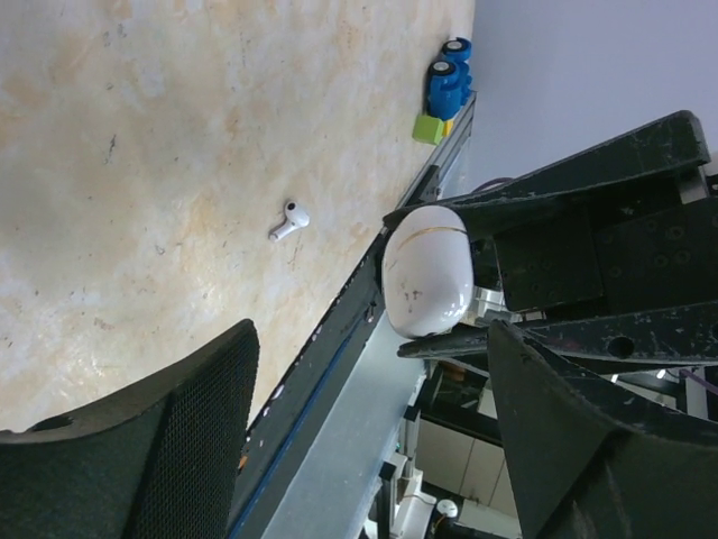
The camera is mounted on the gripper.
closest to cam between the case near (x=429, y=286) and pixel (x=130, y=467)?
Answer: pixel (x=130, y=467)
How much distance separates the camera from the earbud near (x=290, y=220) in cm?
Answer: about 30.9 centimetres
Not the pixel distance, the real one: how far is pixel (x=670, y=353) from pixel (x=378, y=102) in cm?
Answer: about 30.8 centimetres
What's the range from the camera to pixel (x=670, y=353) in cm?
Answer: about 16.7 centimetres
i need the depth for pixel (x=149, y=118)
Measure in cm.
Answer: about 19.1 centimetres
Give me the range from the camera to pixel (x=378, y=102). Measure in cm.
Answer: about 40.6 centimetres
